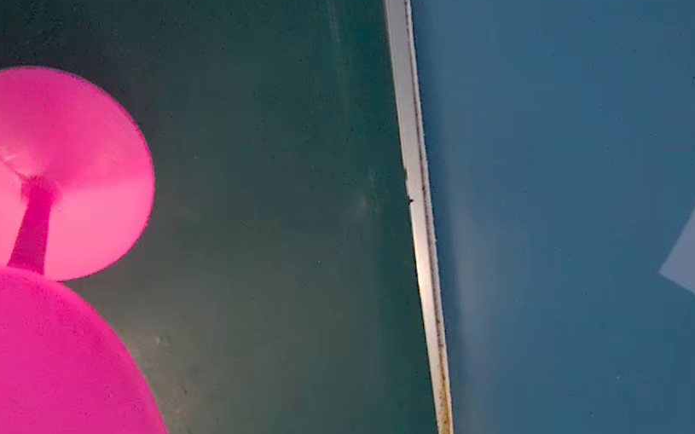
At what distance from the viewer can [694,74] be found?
0.786 feet

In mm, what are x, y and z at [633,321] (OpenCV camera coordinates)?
(112, 44, 283)

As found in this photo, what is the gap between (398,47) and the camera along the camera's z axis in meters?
0.270

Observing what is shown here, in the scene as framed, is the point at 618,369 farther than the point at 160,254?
Yes

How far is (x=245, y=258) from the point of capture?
0.244 m

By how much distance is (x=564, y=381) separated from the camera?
321 millimetres

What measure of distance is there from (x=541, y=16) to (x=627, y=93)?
4.3 centimetres

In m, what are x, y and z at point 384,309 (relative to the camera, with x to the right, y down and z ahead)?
(0.014, 0.042, 0.288)

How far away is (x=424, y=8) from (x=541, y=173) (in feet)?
0.290

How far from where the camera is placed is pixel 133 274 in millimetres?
218

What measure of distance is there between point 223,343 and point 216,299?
0.79 inches

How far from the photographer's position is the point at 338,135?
256mm

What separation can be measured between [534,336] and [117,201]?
233 mm

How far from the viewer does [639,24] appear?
0.248 m

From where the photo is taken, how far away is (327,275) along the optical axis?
0.875 ft

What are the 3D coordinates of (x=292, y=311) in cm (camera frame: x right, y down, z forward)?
(-2.7, 4.0, 26.1)

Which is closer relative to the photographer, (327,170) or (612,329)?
(327,170)

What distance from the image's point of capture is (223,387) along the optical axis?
25.1cm

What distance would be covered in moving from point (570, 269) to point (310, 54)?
15.0 cm

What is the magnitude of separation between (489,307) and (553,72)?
0.118 metres

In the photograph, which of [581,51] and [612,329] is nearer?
[581,51]

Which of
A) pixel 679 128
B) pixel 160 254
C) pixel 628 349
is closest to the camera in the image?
pixel 160 254

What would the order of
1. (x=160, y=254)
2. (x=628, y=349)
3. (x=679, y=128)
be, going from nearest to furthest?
1. (x=160, y=254)
2. (x=679, y=128)
3. (x=628, y=349)
